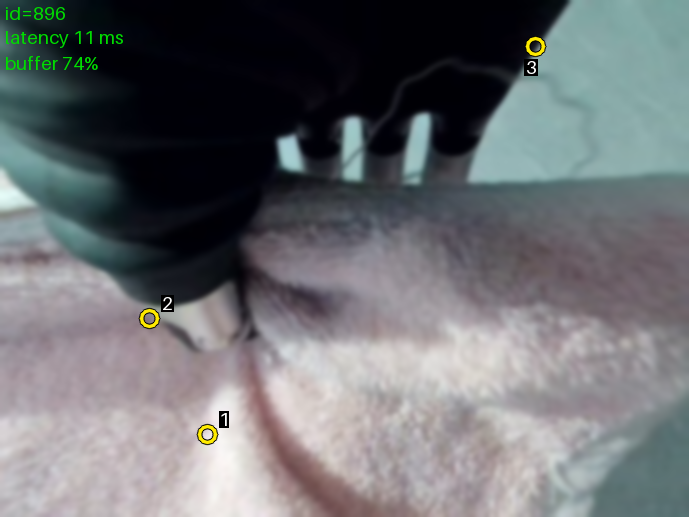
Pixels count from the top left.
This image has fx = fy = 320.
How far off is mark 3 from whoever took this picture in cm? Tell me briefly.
Maybe 10.1 cm.
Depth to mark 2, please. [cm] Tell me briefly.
Close to 11.0 cm.
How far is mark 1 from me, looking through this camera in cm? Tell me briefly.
Approximately 10.3 cm.
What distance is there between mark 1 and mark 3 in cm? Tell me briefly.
Approximately 16.0 cm.
